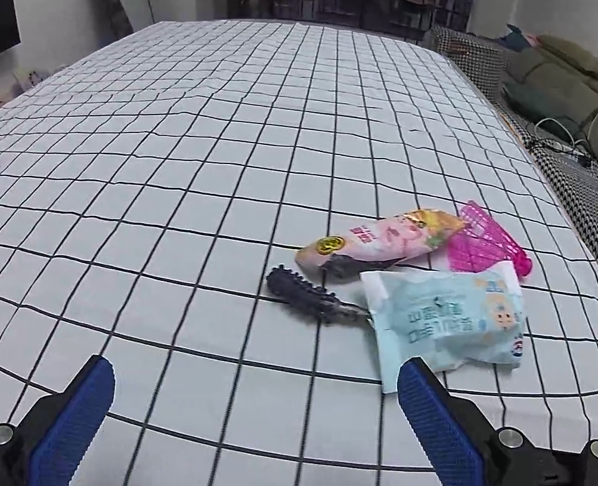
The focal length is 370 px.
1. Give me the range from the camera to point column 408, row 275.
It's 210 millimeters away.
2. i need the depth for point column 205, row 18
Approximately 2054 millimeters.
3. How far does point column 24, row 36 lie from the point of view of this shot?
1084 millimeters, roughly.
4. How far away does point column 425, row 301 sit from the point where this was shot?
About 191 millimeters.
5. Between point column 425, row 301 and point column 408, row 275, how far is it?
Best guess: 23 millimeters.
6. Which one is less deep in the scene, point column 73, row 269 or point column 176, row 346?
Point column 176, row 346 is closer to the camera.
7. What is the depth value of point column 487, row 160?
Looks like 401 millimeters.
